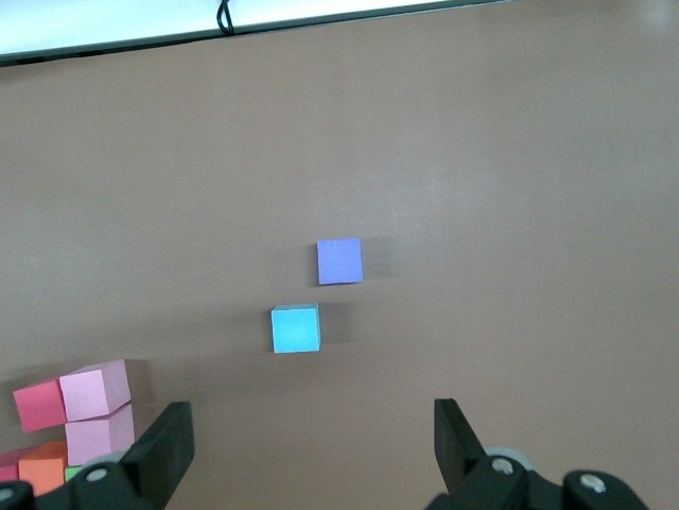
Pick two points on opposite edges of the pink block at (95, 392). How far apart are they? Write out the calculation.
Physical span ≈ 7.0 cm
Edge pixels: (90, 365), (100, 415)
Span in the image = √((100 - 90)² + (415 - 365)²) = 51 px
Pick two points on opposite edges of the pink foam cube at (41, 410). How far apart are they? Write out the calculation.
Physical span ≈ 6.1 cm
Edge pixels: (35, 383), (45, 427)
Span in the image = √((45 - 35)² + (427 - 383)²) = 45 px
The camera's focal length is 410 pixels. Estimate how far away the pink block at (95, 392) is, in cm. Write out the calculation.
Depth = focal length · physical span / span in the image = 410 · 7.0 / 51 = 56.3 cm
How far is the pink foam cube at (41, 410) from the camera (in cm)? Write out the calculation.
Depth = focal length · physical span / span in the image = 410 · 6.1 / 45 = 55.6 cm
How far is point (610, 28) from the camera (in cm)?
60.6
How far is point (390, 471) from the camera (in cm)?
61.7
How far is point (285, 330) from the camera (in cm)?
55.7
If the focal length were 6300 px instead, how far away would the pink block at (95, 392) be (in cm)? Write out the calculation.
Depth = focal length · physical span / span in the image = 6300 · 7.0 / 51 = 864.7 cm
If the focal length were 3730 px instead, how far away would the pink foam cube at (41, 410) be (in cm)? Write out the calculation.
Depth = focal length · physical span / span in the image = 3730 · 6.1 / 45 = 505.6 cm
